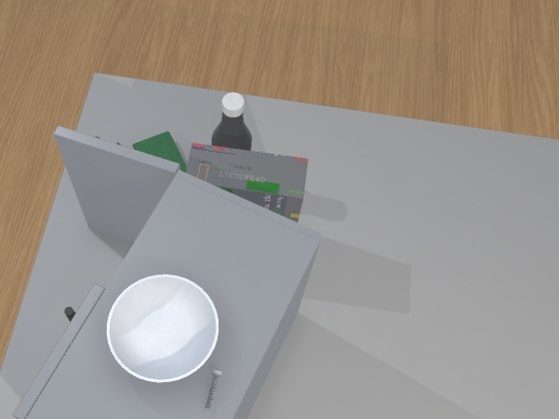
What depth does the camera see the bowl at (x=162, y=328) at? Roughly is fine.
75 cm
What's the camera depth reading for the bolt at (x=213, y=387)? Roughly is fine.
73 cm
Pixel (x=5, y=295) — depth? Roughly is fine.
174 cm
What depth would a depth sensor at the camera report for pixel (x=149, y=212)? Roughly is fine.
98 cm
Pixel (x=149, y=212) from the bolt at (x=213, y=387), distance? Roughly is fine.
33 cm
